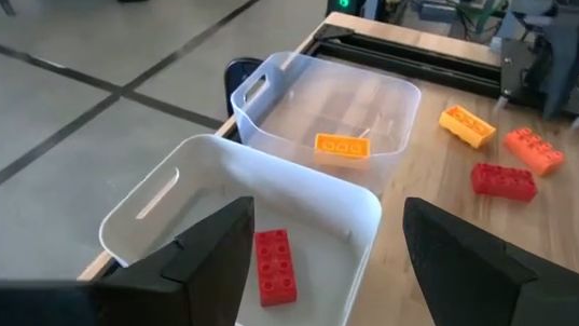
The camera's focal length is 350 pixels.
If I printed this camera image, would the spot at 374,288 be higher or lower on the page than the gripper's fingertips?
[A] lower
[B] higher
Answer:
A
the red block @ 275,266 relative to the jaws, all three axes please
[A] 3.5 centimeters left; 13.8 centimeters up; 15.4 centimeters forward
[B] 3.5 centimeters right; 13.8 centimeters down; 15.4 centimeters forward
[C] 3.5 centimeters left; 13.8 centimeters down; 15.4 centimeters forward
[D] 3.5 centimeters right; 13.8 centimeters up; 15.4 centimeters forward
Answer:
C
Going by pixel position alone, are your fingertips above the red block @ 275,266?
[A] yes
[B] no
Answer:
A
